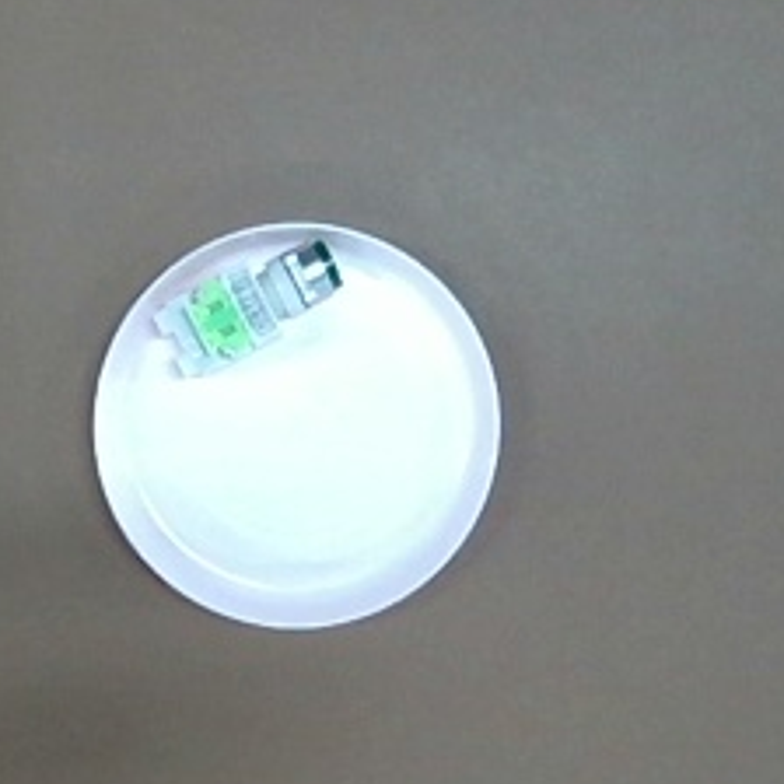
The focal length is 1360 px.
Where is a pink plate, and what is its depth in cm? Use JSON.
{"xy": [327, 509], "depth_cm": 63.6}
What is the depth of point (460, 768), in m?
0.653
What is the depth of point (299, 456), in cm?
63.3
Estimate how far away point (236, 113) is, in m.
0.616
